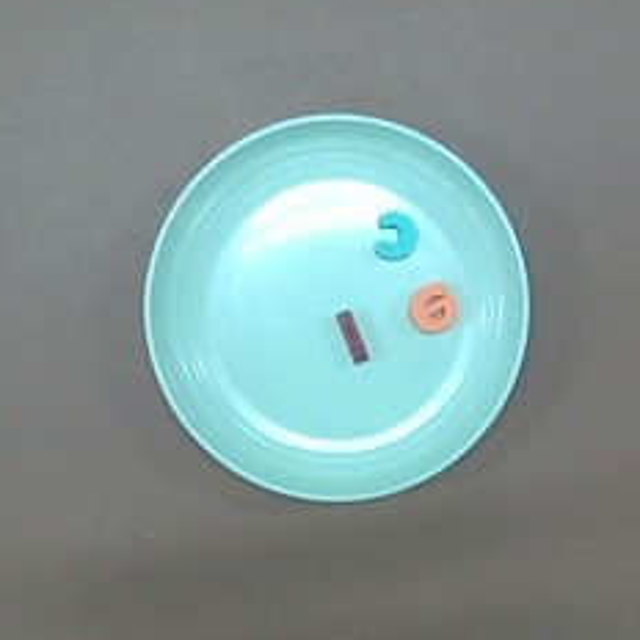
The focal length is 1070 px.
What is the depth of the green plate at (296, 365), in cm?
54.9
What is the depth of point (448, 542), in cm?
59.6
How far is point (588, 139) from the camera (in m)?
0.568
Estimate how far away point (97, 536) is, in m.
0.587
